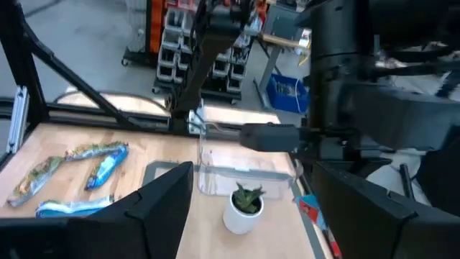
Q1. I'm about to grab the small potted plant at (245, 205). How wide is it?
A1. Approx. 7.1 centimetres.

Q2. What size is the small potted plant at (245, 205) along its longest edge?
A2. Approx. 10.2 centimetres.

Q3. depth of the printed wrapper at (34, 180)
A3. Approx. 46.8 centimetres.

Q4. How far do you reckon the plant pot at (240, 221) is from the printed wrapper at (34, 180)?
A4. Approx. 43.0 centimetres.

Q5. Let me know the depth of the plant pot at (240, 221).
A5. Approx. 48.2 centimetres.

